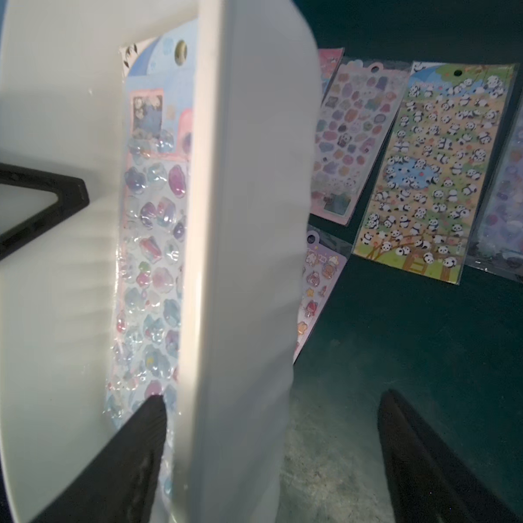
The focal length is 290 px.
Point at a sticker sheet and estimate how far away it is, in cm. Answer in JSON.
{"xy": [419, 215], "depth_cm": 29.9}
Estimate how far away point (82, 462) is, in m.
0.195
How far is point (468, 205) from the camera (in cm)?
28.2
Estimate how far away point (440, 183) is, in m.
0.299
